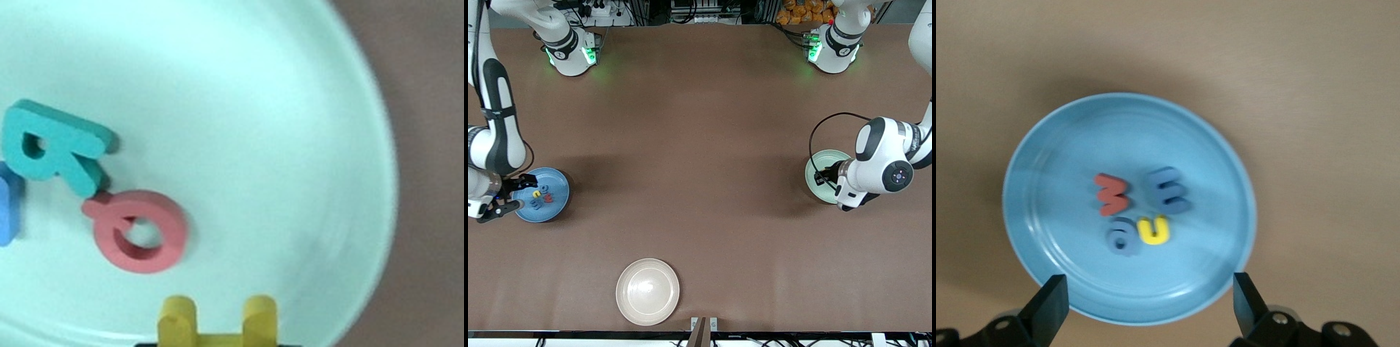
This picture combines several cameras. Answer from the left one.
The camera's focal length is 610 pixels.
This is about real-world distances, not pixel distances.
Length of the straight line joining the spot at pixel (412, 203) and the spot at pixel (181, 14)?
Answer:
10.2 cm
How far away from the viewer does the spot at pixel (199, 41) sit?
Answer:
18.7 cm
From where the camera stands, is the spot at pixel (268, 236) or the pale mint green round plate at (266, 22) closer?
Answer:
the pale mint green round plate at (266, 22)
